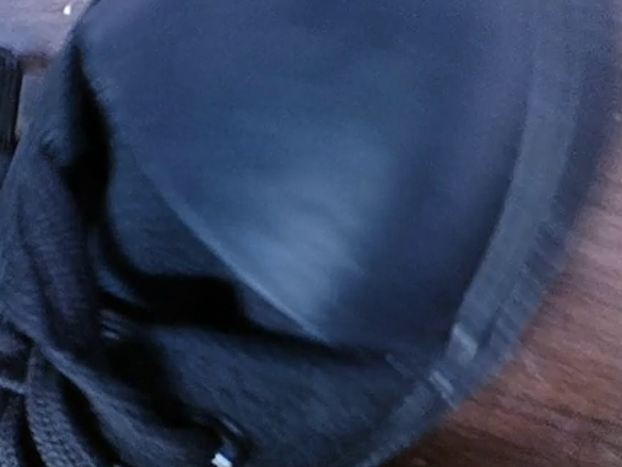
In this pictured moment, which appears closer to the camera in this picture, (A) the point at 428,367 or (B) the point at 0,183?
(A) the point at 428,367

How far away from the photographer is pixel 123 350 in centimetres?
7.8

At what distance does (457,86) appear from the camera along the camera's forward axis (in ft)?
0.220

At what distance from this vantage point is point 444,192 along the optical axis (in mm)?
68

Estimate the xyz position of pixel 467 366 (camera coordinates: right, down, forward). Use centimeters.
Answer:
(2.5, 2.1, 7.3)

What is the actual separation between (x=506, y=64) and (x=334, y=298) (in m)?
0.043

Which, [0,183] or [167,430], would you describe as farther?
[0,183]

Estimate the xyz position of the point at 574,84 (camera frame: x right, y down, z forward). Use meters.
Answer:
(0.038, -0.022, 0.062)

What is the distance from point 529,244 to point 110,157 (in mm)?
73

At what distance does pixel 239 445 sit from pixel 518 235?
0.178ft

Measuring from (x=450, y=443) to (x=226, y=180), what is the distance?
59mm

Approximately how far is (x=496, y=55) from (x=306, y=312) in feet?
0.157

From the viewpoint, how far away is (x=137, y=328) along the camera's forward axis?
7.9cm

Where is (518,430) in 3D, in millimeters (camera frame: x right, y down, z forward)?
(35, 33, 74)

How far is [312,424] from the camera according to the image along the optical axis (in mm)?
74

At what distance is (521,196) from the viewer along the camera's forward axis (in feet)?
0.221

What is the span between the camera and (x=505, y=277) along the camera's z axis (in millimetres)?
69

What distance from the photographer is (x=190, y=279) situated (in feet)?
0.263

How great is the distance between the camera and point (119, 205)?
83 millimetres

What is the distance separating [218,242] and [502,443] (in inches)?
2.32
